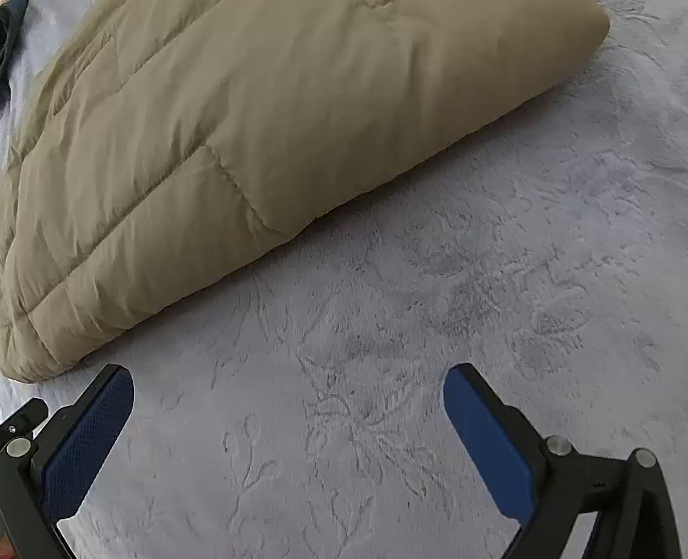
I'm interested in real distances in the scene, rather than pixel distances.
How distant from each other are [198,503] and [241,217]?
0.183 meters

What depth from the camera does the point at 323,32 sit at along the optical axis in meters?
0.115

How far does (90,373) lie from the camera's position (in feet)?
0.819

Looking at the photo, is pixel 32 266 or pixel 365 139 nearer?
pixel 365 139

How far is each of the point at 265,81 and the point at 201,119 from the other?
0.030 meters

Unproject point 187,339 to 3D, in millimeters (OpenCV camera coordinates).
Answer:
(-91, 37, 202)

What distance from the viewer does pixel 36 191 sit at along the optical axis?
173 millimetres

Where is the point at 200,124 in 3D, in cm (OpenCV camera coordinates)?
(-5.5, -6.1, 12.7)

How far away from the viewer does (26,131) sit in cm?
19.2

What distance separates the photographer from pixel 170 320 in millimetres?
209

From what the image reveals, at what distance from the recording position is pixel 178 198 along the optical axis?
5.41 inches

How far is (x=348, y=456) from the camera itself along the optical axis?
156 mm

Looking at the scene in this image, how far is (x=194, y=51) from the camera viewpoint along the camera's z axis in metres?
0.129

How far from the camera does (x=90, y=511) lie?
0.822ft

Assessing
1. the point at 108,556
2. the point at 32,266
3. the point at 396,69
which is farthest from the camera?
the point at 108,556

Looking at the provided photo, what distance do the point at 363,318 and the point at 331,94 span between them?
9.3cm

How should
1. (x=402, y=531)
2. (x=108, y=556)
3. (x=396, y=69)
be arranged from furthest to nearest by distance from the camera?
1. (x=108, y=556)
2. (x=402, y=531)
3. (x=396, y=69)

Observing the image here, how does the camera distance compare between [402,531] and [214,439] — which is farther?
[214,439]

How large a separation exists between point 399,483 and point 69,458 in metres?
0.131

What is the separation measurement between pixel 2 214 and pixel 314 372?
0.993ft

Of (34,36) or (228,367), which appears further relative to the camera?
(34,36)

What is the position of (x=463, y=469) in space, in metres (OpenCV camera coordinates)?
(0.053, 0.079, 0.135)

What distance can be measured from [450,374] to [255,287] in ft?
0.366
